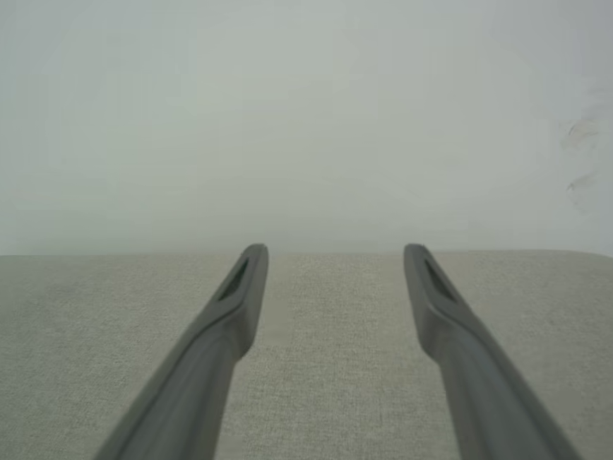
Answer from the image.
depth to the point at [556, 363]: 10 inches.
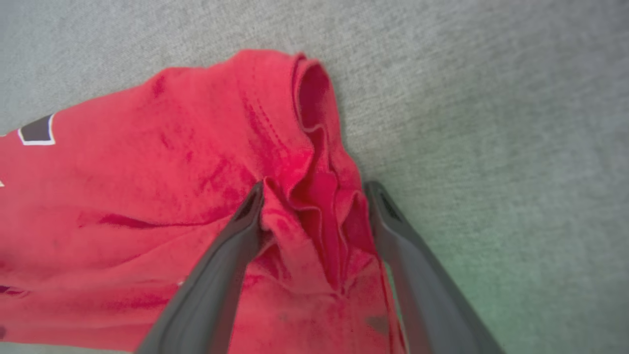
depth to the point at [44, 284]: 7 inches.
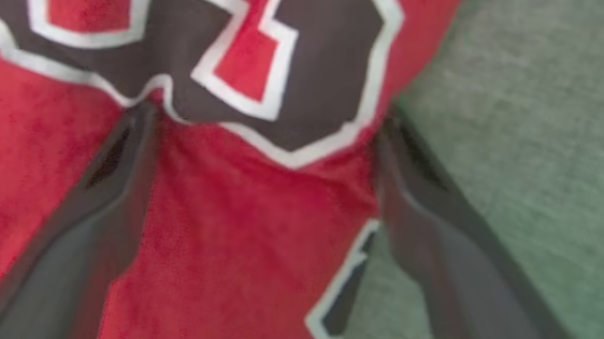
depth to the point at [55, 261]: 3 inches.
